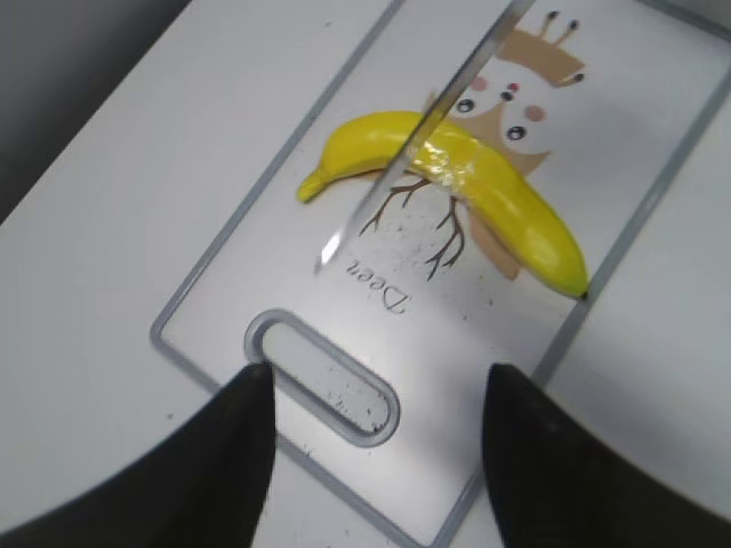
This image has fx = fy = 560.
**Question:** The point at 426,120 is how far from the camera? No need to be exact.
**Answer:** 34 cm.

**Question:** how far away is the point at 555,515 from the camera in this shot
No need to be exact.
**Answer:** 8 cm.

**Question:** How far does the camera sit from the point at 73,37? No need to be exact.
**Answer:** 42 cm.

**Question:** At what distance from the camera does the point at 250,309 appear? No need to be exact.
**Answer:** 36 cm.

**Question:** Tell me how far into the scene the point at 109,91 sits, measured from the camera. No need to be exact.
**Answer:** 45 cm.

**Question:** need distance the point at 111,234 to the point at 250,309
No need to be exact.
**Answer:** 12 cm.

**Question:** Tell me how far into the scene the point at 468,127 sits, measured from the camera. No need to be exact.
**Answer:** 37 cm.

